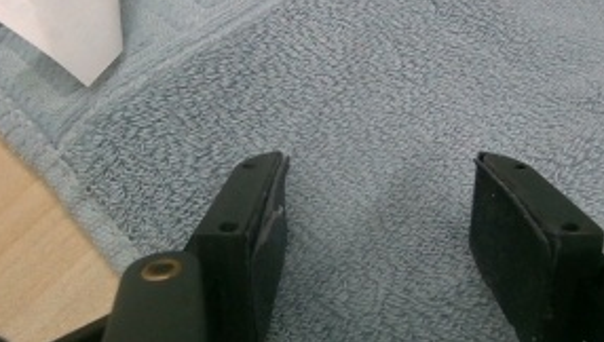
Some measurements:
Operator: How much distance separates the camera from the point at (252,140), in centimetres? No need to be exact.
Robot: Close to 11 centimetres.
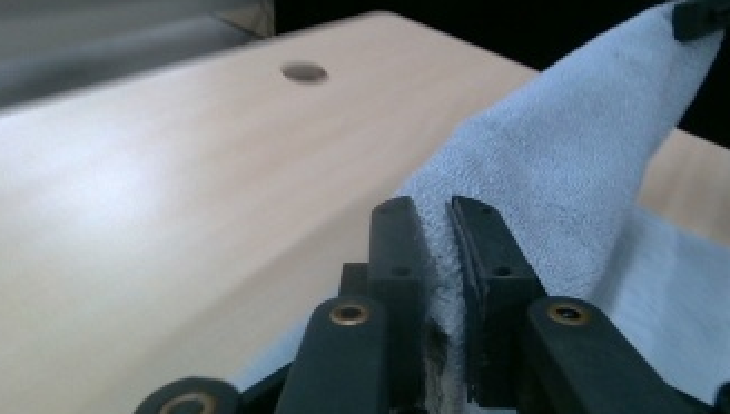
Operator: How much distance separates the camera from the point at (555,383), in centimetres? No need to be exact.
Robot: Close to 6 centimetres.
